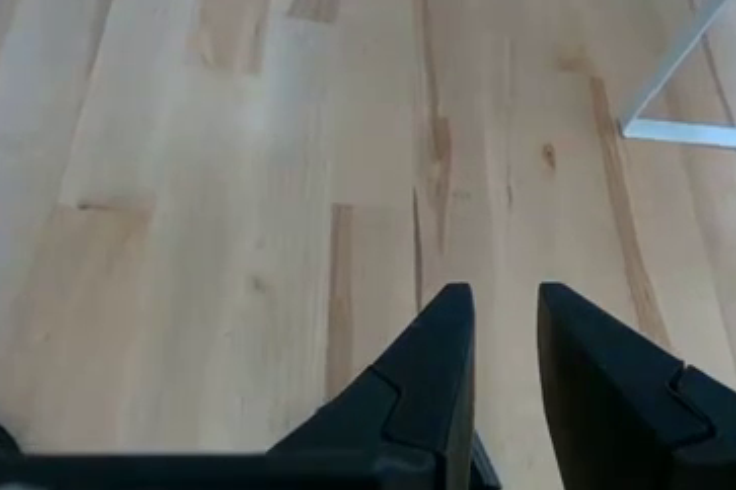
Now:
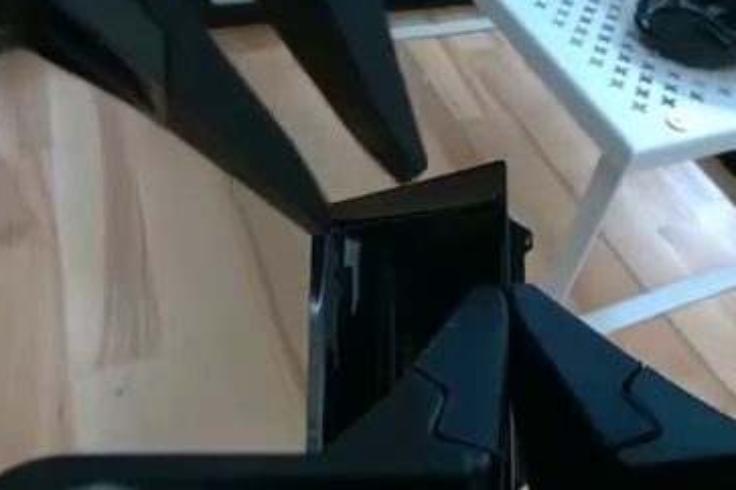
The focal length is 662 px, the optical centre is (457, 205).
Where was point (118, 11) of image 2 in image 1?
moved
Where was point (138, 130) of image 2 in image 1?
out of view
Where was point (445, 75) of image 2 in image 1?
out of view
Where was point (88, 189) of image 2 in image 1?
out of view
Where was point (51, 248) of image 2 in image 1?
out of view
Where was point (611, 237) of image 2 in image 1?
[722, 78]
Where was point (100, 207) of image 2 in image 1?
out of view
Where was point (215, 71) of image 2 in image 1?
moved
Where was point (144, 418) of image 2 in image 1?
[313, 58]
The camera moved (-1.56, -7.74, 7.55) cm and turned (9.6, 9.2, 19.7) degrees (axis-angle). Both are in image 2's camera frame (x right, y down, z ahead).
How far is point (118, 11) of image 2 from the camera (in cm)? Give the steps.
Same point in image 1: it moved, so can't triangulate
Estimated depth ≈ 10.4 cm
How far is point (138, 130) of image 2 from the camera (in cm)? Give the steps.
Same point in image 1: out of view, so can't triangulate
Estimated depth ≈ 43.1 cm
